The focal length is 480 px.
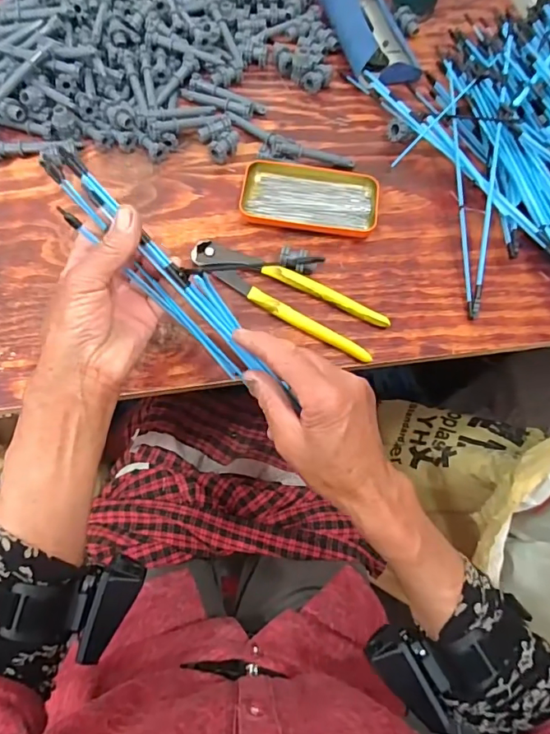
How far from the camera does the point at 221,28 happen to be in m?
0.59

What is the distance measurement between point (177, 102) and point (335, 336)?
0.36 m

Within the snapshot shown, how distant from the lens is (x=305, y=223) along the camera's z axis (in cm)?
51.8

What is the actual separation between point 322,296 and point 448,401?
31.60 inches

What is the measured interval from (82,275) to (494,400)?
1110mm

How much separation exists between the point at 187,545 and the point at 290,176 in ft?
1.47

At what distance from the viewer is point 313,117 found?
1.907 feet

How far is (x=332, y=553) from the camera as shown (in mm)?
585

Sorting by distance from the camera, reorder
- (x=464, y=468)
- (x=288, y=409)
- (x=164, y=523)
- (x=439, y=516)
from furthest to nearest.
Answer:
(x=439, y=516) → (x=464, y=468) → (x=164, y=523) → (x=288, y=409)

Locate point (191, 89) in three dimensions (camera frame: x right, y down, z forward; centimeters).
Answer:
(-10.2, -34.1, 57.6)

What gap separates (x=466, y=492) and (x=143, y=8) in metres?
0.77

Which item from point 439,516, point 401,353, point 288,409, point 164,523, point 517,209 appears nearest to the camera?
point 288,409

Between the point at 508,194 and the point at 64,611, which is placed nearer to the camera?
the point at 64,611

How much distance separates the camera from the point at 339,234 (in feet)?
1.69

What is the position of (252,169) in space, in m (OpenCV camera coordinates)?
(-0.025, -0.218, 0.521)

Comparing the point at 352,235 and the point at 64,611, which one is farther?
the point at 352,235

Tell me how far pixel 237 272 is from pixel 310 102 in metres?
0.27

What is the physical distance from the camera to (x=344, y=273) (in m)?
0.50

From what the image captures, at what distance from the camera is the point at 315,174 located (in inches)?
21.27

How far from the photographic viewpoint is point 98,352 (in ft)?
1.04

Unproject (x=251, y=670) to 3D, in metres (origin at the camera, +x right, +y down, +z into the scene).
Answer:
(-0.020, 0.245, 0.394)

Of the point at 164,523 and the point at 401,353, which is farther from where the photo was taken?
the point at 164,523

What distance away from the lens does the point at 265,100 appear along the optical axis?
588 mm
